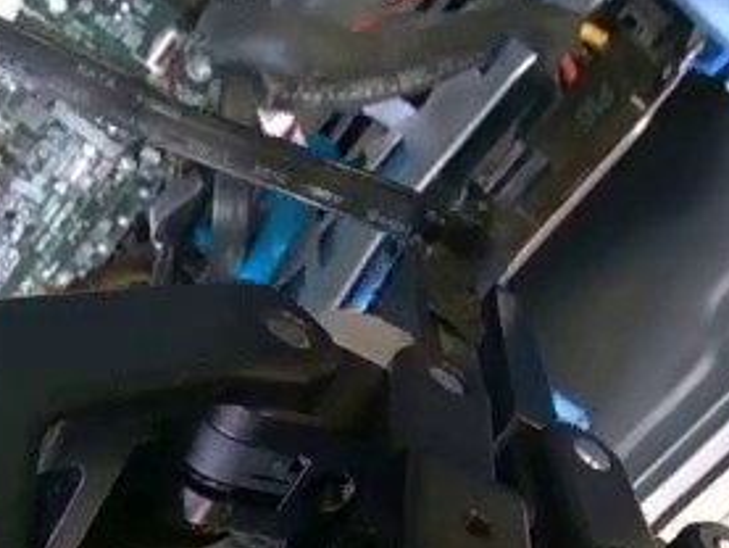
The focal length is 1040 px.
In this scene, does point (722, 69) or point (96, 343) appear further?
point (722, 69)

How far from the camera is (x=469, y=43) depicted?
148 mm

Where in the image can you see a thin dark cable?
[109, 80]

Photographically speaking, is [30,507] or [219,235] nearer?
[30,507]

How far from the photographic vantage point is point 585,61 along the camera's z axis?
168mm

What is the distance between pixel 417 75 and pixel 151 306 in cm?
5.5

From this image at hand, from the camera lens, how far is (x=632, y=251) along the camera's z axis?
0.829ft

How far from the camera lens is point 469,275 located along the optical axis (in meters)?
0.148

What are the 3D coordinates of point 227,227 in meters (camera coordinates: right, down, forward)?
(-0.027, -0.009, 0.213)

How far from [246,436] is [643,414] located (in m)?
0.131

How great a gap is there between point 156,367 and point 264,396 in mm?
13

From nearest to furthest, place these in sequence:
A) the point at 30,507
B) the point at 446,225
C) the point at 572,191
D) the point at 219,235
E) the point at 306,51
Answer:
the point at 30,507, the point at 306,51, the point at 446,225, the point at 572,191, the point at 219,235

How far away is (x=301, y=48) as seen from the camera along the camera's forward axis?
0.420 feet

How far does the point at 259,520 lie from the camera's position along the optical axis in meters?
0.107

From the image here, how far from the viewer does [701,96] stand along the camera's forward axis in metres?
0.269

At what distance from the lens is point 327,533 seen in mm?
109

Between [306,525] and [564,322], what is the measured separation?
16.1 cm

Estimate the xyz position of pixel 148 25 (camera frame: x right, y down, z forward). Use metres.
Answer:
(-0.059, -0.068, 0.297)
